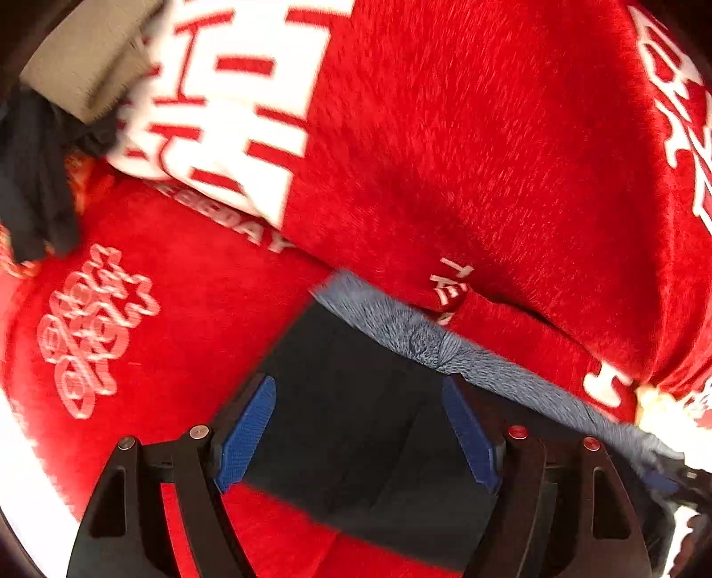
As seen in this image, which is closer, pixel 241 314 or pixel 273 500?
pixel 273 500

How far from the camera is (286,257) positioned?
0.925ft

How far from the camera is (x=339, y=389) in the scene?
21.1cm

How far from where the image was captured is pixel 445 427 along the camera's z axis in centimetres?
19.8

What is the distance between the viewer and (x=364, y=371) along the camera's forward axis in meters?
0.221

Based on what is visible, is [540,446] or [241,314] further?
[241,314]

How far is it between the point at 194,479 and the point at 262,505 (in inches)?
6.52

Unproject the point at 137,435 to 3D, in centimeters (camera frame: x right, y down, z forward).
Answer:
(-19.4, 12.1, 16.4)

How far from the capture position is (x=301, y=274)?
275mm

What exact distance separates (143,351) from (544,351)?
419 millimetres

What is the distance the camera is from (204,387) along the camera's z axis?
20.1cm

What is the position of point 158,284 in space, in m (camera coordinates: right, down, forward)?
(-0.208, -0.016, 0.237)

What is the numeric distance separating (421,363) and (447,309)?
0.075 meters

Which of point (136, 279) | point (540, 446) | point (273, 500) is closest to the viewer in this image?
point (540, 446)

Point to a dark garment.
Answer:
[31,186]

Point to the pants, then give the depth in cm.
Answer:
(356, 400), 20.8 cm

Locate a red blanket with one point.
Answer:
(445, 155)

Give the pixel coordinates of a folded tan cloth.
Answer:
[89, 58]

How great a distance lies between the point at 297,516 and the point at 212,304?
0.677 ft

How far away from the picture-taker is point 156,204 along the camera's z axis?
11.47 inches

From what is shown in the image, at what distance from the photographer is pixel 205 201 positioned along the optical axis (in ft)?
1.001
